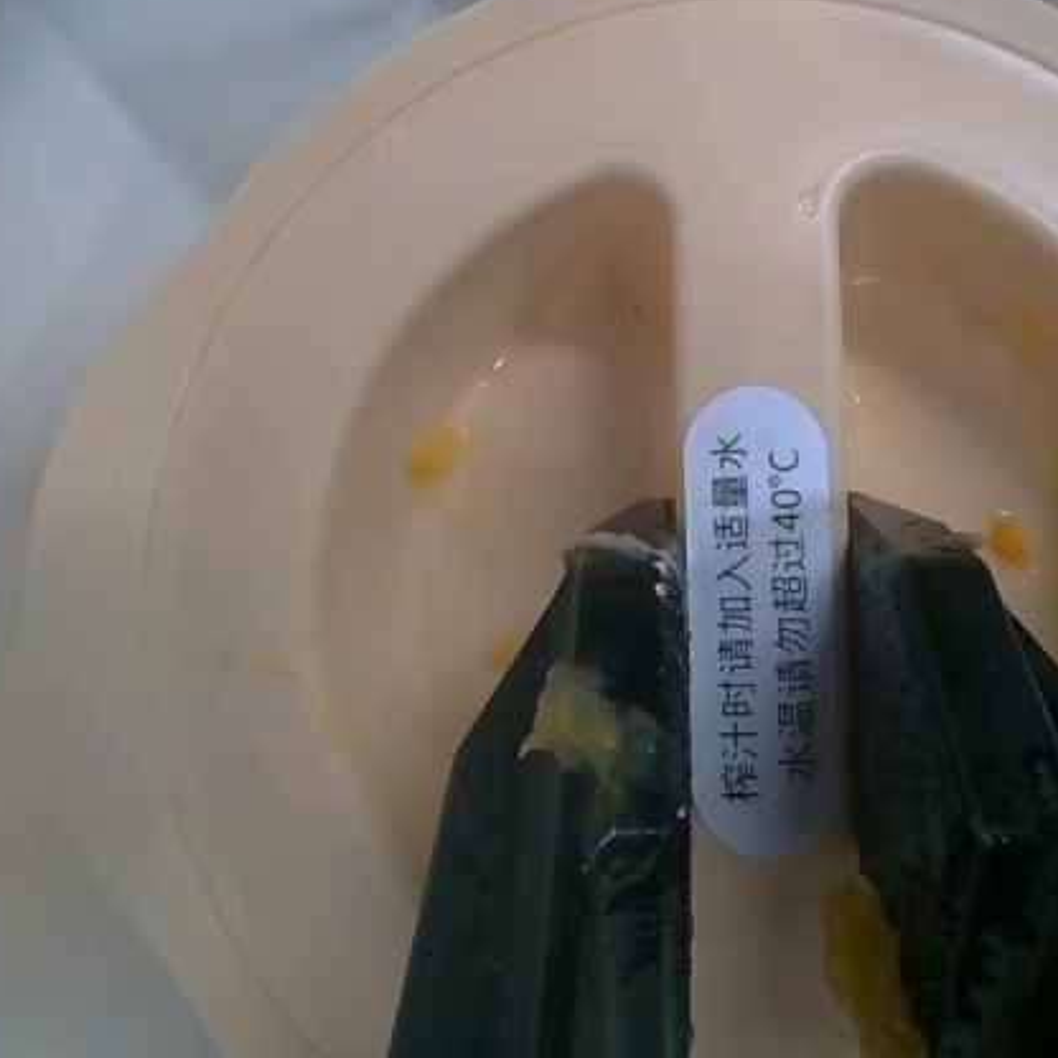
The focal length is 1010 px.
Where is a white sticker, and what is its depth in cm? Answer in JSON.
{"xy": [761, 614], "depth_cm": 9.0}
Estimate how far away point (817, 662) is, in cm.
8.9
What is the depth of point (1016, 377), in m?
0.118
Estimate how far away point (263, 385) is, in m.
0.107
